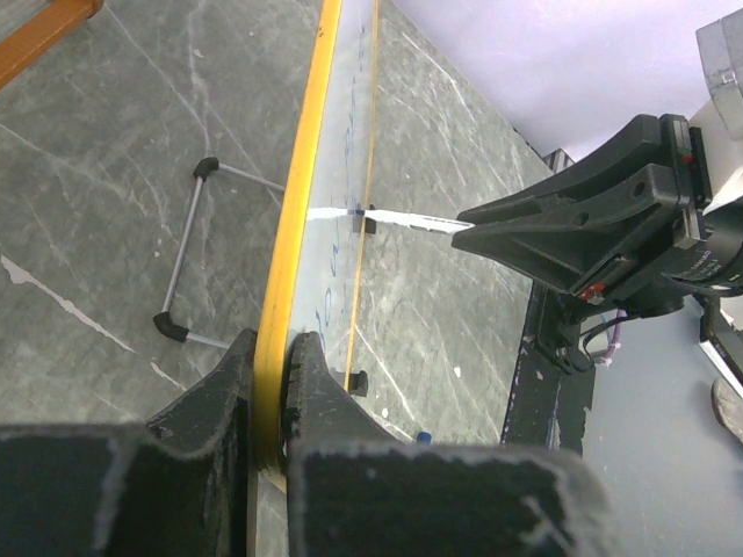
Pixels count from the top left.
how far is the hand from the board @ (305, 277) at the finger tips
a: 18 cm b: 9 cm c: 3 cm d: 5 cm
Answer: c
